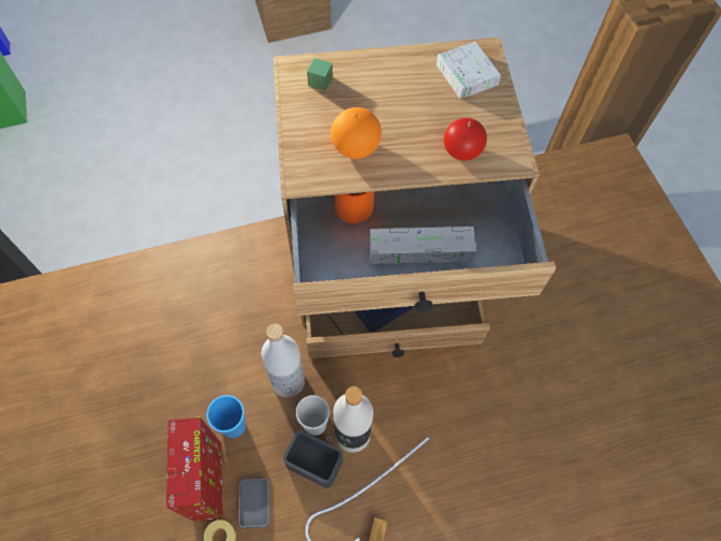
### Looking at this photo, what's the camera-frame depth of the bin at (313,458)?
I'd estimate 1.35 m.

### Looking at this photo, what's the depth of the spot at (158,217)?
I'd estimate 2.49 m.

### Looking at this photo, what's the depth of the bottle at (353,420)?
I'd estimate 1.17 m.

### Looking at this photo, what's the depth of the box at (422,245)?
I'd estimate 1.06 m.

